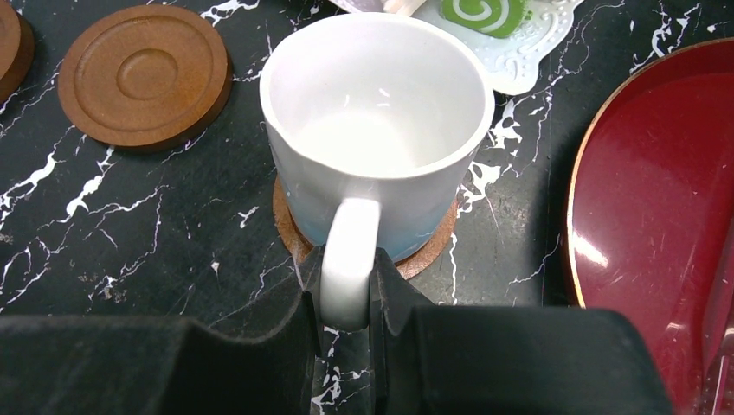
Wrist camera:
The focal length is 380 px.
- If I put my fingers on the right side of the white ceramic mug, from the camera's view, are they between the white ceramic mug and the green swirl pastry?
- yes
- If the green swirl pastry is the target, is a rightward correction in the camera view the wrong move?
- no
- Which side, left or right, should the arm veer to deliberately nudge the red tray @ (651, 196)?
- right
